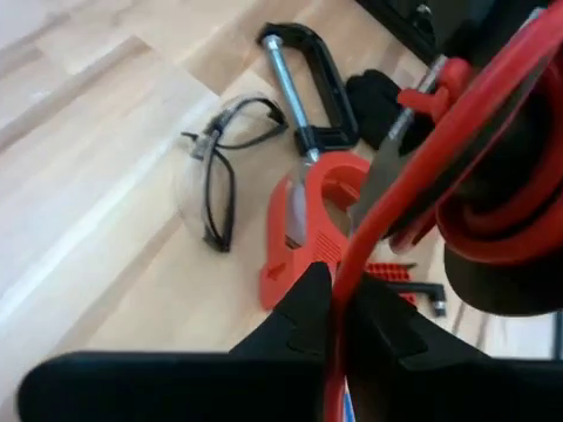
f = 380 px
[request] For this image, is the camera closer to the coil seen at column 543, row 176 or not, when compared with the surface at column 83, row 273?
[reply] yep
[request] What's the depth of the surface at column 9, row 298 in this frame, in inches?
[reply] Estimated at 8.8 inches.
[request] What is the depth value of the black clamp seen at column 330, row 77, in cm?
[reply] The black clamp seen at column 330, row 77 sits about 40.0 centimeters away.
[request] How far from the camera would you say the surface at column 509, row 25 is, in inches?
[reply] I'd estimate 3.2 inches.
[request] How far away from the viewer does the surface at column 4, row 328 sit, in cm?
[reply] Depth: 21.6 centimeters.
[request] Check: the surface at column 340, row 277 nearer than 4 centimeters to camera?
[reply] nope
